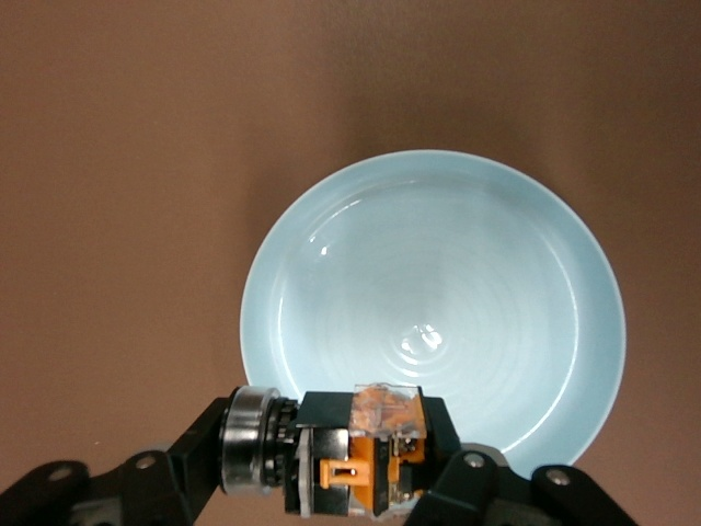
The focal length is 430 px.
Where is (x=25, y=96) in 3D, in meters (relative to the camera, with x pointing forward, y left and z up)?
(0.244, 0.190, 0.099)

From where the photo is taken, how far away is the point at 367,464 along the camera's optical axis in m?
0.12

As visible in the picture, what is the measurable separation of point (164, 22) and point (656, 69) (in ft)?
0.81

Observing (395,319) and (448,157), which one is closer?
(448,157)

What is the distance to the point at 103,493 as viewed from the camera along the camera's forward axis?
10.5 cm

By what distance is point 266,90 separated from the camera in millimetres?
222

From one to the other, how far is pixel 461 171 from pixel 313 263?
0.283 ft

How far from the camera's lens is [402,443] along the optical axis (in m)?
0.12

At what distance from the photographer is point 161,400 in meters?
0.26

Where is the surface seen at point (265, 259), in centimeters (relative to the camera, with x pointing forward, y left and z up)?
(21.5, 4.5, 0.4)

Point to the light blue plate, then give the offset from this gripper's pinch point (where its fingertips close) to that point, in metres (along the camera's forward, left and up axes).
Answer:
(438, 284), offset (0.051, -0.053, 0.054)

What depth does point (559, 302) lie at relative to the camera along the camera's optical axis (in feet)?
0.68

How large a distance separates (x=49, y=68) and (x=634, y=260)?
331mm

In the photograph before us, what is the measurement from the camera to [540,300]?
8.22 inches

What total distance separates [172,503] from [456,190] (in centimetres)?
16.9

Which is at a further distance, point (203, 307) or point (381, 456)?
point (203, 307)

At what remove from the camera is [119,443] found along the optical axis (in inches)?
10.49

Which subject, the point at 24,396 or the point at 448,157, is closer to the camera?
the point at 448,157

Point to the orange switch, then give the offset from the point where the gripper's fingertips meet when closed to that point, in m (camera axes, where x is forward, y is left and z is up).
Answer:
[367,456], offset (-0.043, -0.014, 0.008)
